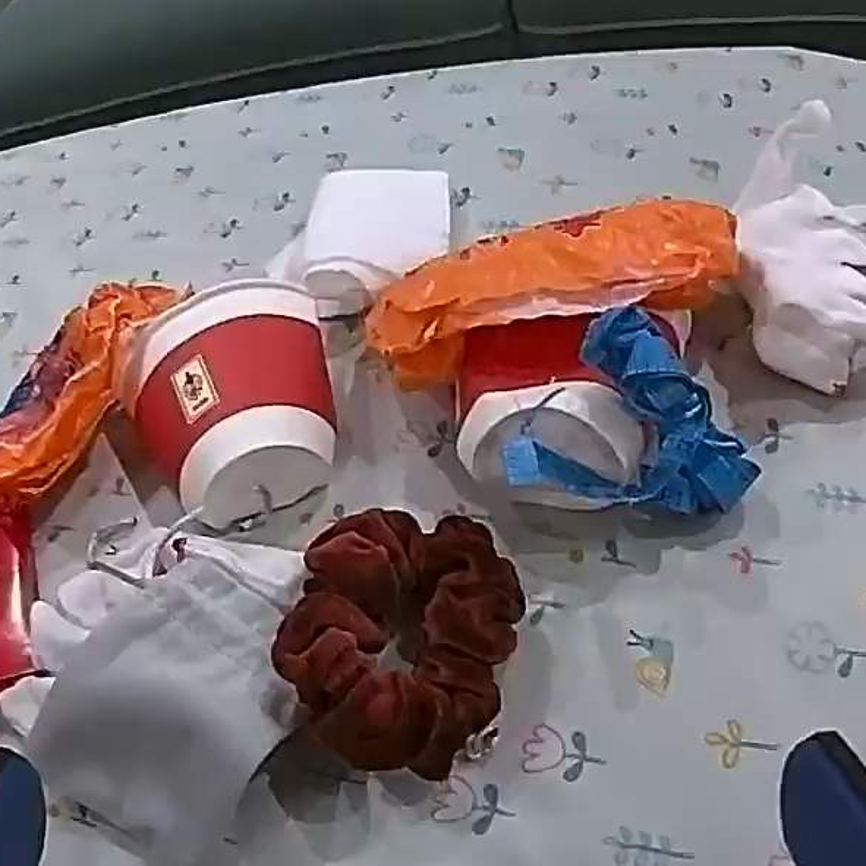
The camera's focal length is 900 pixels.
If the image is covered over from the top downward, is the dark red scrunchie hidden before the orange wrapper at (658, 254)?
Answer: No
If this photo were turned upside down, would the dark red scrunchie show up to the right or left of the orange wrapper?
Answer: Right
A point further along the ray from the orange wrapper past the dark red scrunchie lies on which side of the dark red scrunchie, left or right?
Answer: Left
After a quarter turn to the right, which edge would the red paper cup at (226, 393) be closer to, the bottom or top?
Answer: Top
